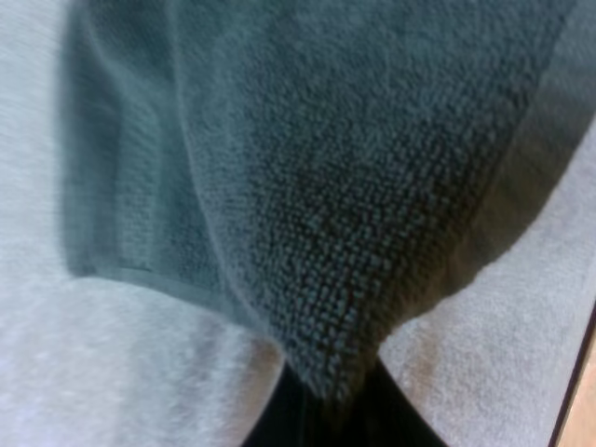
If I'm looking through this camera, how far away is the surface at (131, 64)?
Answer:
17.7 cm
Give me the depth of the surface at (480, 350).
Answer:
26.9 cm
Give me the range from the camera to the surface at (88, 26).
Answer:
21.4 cm
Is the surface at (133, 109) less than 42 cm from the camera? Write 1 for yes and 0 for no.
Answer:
1
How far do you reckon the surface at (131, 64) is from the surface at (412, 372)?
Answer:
18.7 cm
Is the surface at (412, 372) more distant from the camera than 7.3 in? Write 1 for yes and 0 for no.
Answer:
1
